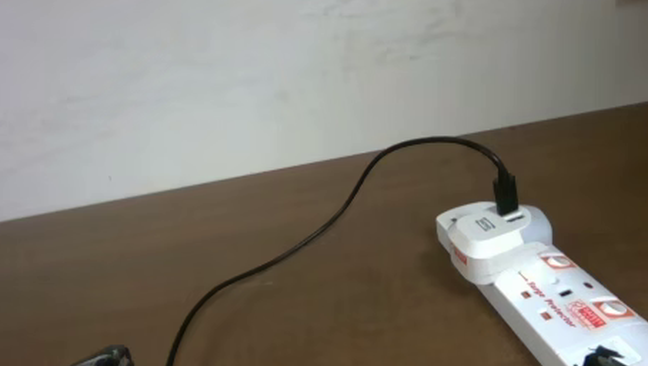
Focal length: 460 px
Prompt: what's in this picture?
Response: a white power strip with a plug-in adapter and a black cable sits on a brown surface next to a pale wall.

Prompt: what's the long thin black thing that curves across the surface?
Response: a black cable

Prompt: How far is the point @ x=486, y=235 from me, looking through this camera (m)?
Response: The point @ x=486, y=235 sits about 0.314 m away.

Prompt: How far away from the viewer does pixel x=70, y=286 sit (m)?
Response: About 0.492 m.

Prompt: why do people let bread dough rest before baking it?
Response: resting gives the yeast time to make gas, so the bread comes out lighter.

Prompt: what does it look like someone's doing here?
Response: it looks like a cable is being plugged into or unplugged from a charger on a power strip.

